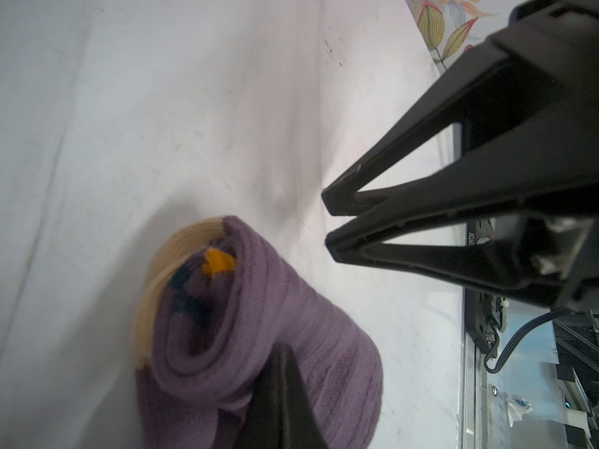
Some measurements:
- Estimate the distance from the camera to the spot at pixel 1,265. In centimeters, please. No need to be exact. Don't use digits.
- six centimetres
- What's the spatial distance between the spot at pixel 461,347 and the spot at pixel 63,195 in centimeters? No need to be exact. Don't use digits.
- thirty-three centimetres
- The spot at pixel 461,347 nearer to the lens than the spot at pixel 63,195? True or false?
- false
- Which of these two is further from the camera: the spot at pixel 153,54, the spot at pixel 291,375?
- the spot at pixel 153,54
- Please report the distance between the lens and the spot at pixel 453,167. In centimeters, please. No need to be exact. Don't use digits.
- eight centimetres
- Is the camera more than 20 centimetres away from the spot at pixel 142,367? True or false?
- false
